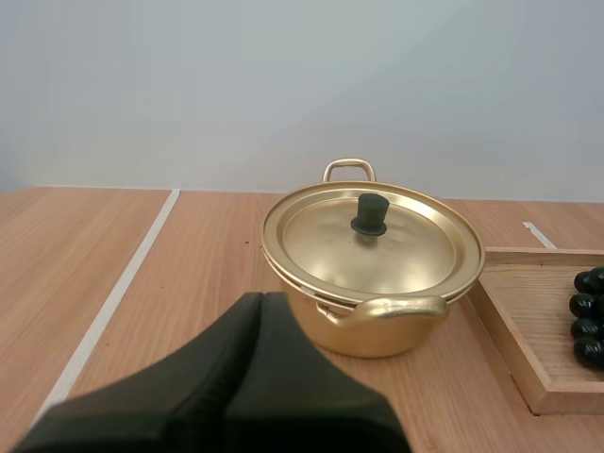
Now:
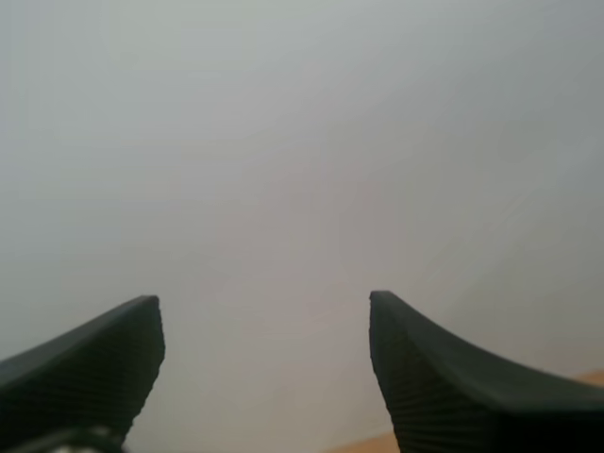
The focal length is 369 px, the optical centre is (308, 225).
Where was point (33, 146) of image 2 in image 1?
out of view
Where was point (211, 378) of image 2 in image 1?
[116, 24]
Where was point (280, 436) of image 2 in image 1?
[173, 151]
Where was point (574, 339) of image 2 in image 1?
[503, 153]
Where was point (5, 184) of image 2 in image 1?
out of view
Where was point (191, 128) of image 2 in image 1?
out of view
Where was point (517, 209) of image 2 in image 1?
out of view
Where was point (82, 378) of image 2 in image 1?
on the gripper
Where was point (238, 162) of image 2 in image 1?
out of view
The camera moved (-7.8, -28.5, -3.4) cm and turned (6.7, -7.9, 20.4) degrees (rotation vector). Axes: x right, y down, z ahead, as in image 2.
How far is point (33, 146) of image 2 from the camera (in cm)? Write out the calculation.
Same point in image 1: out of view, so can't triangulate
Depth by eye ≈ 31.9 cm
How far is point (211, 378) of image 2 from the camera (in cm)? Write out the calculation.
Same point in image 1: (116, 24)
Lens distortion: small
Corrected for the turn = (116, 24) rotated by (-6.7, 7.9, -20.4) degrees = (139, 148)
Disparity in y = 148 − 378 = -230 px
Pixels from centre = 148 − 225 = -77 px
Depth = (focal length × move down − pixels from centre × move ahead) / disparity = (369 × (-28.5) − (-77) × (-3.4)) / (-230) = (-10516.5 − 261.8) / (-230) = -10778.3 / (-230) = 46.9 cm
